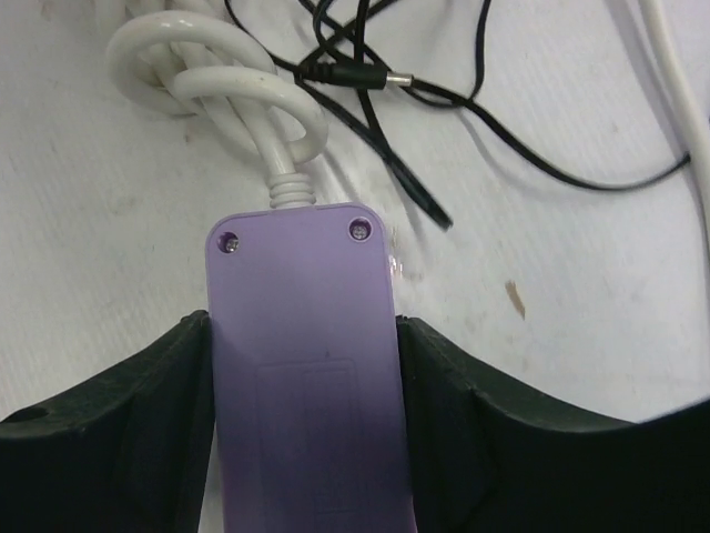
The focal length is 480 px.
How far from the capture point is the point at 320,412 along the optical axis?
0.408ft

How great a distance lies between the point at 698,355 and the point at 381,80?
139 millimetres

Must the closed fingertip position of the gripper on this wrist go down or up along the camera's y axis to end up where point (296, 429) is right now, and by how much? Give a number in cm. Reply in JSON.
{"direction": "down", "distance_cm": 2.4}

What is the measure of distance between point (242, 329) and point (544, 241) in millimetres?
105

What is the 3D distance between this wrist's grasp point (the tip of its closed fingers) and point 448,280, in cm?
5.0

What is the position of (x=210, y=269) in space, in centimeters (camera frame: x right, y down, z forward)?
(-3.9, 0.1, 12.8)

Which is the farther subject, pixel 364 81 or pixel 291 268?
pixel 364 81

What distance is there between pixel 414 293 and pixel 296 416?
0.196 ft

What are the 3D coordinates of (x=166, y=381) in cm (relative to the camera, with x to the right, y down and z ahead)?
(-3.7, 2.2, 9.1)

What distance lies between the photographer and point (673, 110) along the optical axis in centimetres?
17.6

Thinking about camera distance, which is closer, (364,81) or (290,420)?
(290,420)

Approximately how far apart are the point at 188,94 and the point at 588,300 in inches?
5.62

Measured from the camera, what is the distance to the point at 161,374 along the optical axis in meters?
0.092

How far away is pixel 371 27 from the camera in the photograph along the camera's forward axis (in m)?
0.170

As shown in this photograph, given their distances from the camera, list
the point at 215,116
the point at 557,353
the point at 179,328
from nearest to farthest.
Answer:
the point at 179,328
the point at 215,116
the point at 557,353

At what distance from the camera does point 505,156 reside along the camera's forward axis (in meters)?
0.169

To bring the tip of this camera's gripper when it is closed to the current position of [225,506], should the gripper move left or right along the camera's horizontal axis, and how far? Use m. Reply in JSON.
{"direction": "left", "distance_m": 0.018}

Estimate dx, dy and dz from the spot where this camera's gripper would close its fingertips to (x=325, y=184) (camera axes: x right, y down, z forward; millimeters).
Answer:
(5, -46, 15)

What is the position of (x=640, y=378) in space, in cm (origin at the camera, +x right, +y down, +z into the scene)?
(9.4, 3.7, 16.6)

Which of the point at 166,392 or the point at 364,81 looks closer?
the point at 166,392

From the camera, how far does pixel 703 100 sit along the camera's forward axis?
0.581ft

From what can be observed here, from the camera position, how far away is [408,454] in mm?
124

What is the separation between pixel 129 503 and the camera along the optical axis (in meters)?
0.071

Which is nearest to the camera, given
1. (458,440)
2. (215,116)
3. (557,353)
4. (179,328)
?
(458,440)

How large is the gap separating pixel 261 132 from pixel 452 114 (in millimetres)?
71

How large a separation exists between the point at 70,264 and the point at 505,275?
0.146 metres

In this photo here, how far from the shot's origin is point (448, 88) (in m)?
0.170
